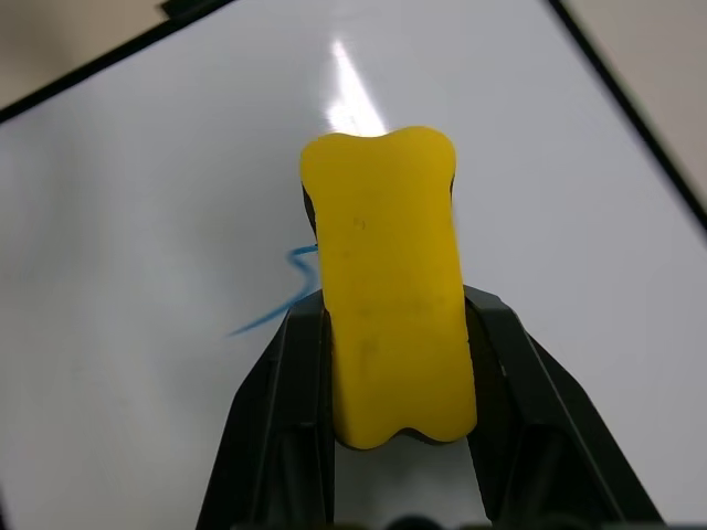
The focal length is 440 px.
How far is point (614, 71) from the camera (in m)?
0.120
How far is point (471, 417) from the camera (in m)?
0.075
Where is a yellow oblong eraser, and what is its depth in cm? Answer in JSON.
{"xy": [377, 190], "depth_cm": 9.0}
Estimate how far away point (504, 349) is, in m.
0.070
